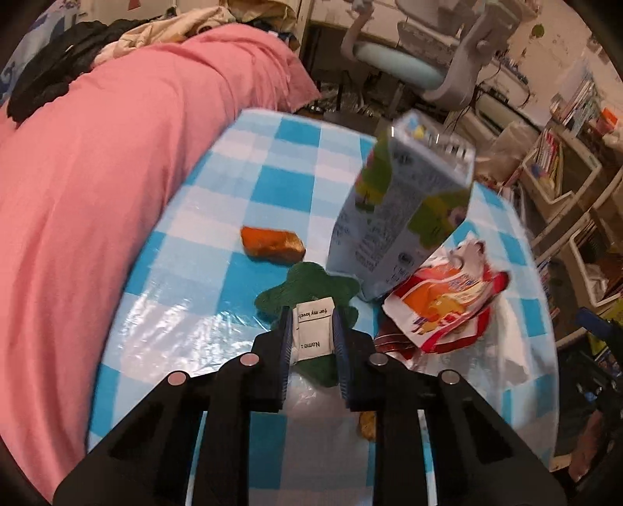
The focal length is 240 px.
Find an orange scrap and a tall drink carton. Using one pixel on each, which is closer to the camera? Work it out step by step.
Orange scrap: pixel (271, 242), depth ≈ 16.3 cm
Tall drink carton: pixel (401, 210), depth ≈ 11.4 cm
Comparison: 11.4 < 16.3
Answer: tall drink carton
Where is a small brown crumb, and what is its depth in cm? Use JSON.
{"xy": [367, 423], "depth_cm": 11.6}
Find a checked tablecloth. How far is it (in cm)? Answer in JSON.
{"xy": [241, 187], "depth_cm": 20.5}
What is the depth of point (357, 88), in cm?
118.8
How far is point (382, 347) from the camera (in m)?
0.142
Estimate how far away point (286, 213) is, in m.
0.200
